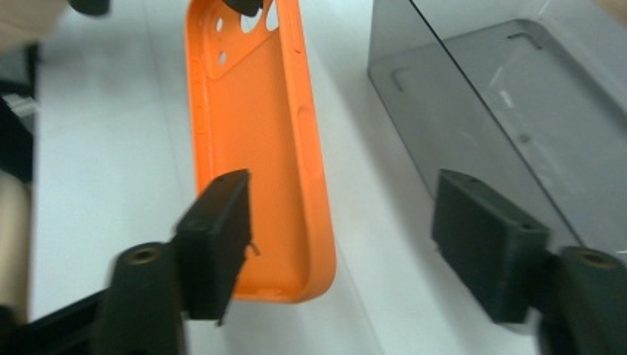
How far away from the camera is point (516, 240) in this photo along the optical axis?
0.067 meters

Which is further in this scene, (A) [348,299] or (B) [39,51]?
(B) [39,51]

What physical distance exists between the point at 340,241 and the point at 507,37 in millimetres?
230

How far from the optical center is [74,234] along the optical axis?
228 mm

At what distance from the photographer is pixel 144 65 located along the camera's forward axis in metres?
0.292

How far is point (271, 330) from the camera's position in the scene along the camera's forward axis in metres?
0.193

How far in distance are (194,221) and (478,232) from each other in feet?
0.221

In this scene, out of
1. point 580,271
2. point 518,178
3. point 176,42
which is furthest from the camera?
point 176,42

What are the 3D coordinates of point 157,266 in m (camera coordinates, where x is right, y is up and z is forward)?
(-0.031, -0.018, 0.065)

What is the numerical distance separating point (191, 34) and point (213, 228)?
0.162 m

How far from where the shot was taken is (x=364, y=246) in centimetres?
21.0

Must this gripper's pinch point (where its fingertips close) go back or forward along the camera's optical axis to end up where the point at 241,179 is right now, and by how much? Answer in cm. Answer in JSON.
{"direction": "back", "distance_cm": 2.0}

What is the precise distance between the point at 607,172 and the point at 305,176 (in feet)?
0.747

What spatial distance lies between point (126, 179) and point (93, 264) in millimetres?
64

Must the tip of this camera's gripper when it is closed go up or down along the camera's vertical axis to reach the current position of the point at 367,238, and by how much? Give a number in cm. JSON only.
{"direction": "down", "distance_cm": 3.2}

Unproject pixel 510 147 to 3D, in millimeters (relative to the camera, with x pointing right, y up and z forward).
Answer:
(77, 12, 123)

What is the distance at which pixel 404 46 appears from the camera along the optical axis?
0.606ft

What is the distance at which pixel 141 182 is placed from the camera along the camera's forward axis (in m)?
0.242

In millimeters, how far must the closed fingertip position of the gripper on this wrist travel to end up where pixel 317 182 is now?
10

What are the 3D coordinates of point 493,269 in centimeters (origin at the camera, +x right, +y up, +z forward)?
(4.1, -2.1, 7.3)

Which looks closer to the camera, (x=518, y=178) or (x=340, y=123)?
(x=518, y=178)

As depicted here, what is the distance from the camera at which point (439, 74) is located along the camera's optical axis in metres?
0.157

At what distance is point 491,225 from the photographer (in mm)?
74

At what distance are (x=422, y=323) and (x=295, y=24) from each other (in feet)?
0.569

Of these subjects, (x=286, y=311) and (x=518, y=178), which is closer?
(x=518, y=178)

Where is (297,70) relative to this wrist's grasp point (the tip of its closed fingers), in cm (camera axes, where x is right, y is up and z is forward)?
(-1.4, 4.8, 0.7)

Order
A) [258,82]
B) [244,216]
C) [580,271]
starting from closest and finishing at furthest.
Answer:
[580,271] < [244,216] < [258,82]
